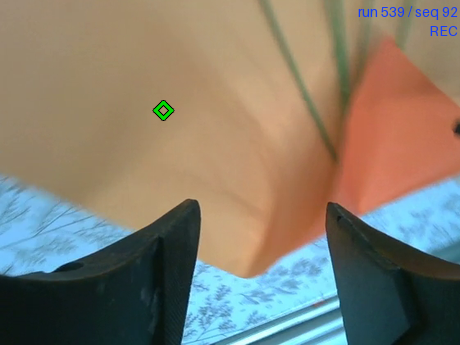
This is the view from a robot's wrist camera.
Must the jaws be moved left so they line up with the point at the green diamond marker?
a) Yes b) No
a

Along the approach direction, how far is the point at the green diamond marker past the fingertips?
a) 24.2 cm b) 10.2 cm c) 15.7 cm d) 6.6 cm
c

